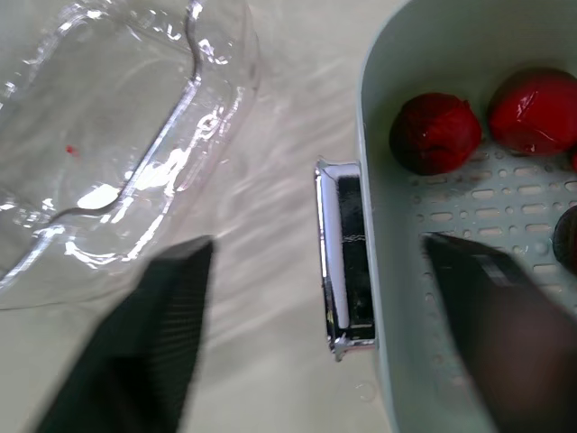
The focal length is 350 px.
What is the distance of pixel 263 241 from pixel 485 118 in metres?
0.102

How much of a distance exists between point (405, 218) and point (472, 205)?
0.027 m

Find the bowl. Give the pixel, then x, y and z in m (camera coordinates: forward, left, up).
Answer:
(117, 135), at (0.166, 0.081, 0.038)

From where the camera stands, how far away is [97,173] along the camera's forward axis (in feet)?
0.538

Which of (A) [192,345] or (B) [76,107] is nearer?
(A) [192,345]

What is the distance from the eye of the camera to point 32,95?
176 mm

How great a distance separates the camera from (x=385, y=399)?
0.241 feet

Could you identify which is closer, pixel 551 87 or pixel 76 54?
pixel 551 87

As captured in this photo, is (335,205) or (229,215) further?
(229,215)

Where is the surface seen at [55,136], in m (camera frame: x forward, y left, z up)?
(0.171, 0.114, 0.039)

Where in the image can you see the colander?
[387, 271]

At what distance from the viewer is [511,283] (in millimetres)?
69

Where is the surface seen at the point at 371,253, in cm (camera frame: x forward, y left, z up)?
(8.3, -1.9, -0.8)

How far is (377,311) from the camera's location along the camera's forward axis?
0.252 ft

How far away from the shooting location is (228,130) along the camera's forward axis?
0.511 feet

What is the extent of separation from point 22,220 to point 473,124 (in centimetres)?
20.0

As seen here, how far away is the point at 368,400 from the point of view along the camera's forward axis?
0.131 m

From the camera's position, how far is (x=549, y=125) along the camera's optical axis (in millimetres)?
122

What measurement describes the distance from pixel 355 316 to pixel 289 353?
6.3 centimetres
